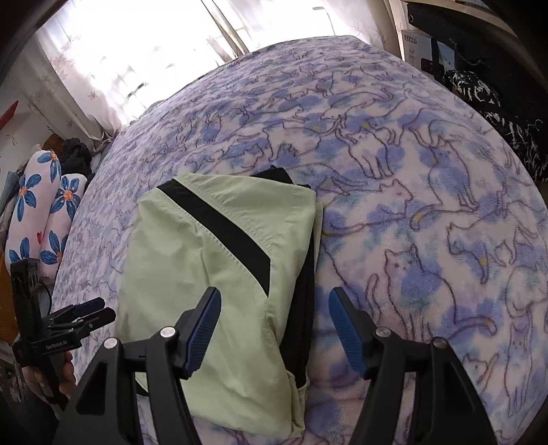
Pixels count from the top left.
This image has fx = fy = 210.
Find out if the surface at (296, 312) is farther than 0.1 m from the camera yes
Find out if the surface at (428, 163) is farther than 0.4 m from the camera no
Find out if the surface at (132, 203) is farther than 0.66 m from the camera no
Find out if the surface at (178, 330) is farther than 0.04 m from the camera yes
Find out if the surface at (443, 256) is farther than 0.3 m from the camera no
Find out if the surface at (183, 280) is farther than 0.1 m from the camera yes
